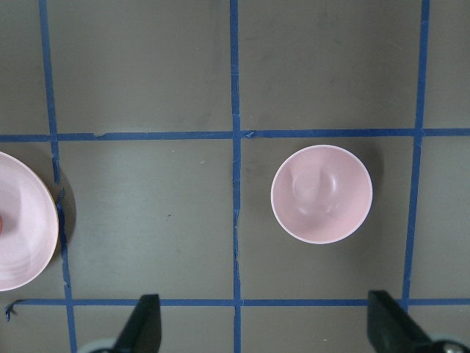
The arm's lateral step to align the jaws with the small pink bowl near (322,184) is 9.8 centimeters to the right.
The remaining forward travel before the fingers are even with the small pink bowl near (322,184) is 29.2 centimeters.
To bring the jaws onto the small pink bowl near (322,184) vertically in the wrist view, the gripper should travel 1.9 centimeters up.
